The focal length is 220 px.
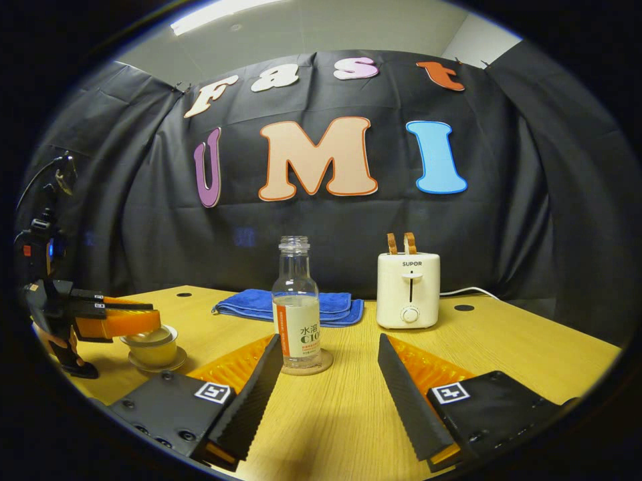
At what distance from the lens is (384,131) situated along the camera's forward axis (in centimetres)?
59.0

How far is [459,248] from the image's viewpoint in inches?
21.63

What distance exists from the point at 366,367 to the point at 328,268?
41.0 centimetres

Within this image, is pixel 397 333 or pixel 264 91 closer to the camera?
pixel 397 333

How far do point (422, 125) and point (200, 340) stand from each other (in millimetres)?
890

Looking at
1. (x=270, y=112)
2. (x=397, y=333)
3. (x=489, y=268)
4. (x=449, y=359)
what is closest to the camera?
(x=449, y=359)

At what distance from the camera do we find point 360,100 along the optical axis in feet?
1.977

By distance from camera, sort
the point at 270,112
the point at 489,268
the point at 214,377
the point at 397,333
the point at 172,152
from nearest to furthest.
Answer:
the point at 214,377, the point at 397,333, the point at 489,268, the point at 270,112, the point at 172,152

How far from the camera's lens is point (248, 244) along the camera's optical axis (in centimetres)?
69.5

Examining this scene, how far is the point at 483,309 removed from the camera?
0.402m

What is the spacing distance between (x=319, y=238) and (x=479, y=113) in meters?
0.829

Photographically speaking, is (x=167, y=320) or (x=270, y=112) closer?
(x=167, y=320)

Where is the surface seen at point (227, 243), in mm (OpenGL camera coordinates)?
(-336, -11, -711)

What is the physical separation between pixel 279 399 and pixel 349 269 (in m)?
0.485

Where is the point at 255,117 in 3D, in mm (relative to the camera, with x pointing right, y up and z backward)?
(-268, 550, -683)

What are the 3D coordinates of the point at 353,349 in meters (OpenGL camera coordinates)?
(0.051, -0.203, -0.307)

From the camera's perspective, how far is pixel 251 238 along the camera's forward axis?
0.691m

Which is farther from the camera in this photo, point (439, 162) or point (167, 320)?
point (439, 162)

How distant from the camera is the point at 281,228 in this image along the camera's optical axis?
2.191 ft

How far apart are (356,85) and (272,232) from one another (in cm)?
71.0

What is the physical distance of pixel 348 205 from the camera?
0.622 metres

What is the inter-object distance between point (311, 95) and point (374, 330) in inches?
34.74

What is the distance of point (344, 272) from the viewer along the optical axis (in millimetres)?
630
